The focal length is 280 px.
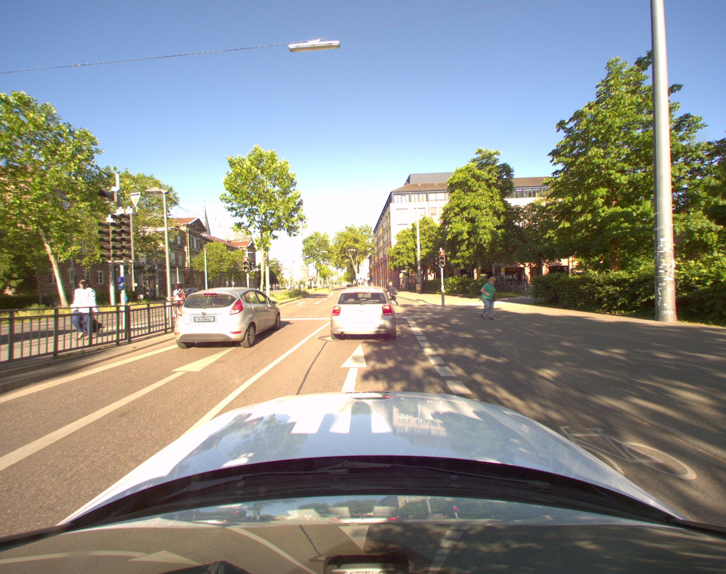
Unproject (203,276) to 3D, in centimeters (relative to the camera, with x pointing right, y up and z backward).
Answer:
(-4191, 277, -7332)

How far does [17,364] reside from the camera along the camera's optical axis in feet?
16.1

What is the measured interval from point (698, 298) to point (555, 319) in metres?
3.62

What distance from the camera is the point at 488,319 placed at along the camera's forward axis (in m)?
10.5

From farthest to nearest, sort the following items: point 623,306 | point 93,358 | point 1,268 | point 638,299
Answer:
1. point 1,268
2. point 623,306
3. point 638,299
4. point 93,358

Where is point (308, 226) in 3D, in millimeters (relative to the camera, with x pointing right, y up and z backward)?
(-3970, 4335, -20262)

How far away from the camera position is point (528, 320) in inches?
383

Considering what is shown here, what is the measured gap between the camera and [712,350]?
520 centimetres

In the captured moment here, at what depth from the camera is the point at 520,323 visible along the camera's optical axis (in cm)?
922

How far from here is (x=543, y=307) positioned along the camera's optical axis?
1299cm

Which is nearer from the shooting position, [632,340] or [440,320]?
[632,340]

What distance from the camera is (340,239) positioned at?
78.7 metres

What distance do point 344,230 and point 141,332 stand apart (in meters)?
71.3

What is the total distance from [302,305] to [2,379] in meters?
16.0

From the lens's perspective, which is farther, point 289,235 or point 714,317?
point 289,235

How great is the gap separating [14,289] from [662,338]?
5141cm

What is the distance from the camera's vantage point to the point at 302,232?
2024cm

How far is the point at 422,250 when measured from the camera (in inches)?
1502

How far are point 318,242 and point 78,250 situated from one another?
44.3 meters

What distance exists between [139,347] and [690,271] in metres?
15.2

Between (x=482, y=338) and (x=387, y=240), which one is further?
(x=387, y=240)

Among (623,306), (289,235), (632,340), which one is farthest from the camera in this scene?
(289,235)

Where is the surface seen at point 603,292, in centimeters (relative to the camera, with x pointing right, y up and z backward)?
(927, -21, -1084)
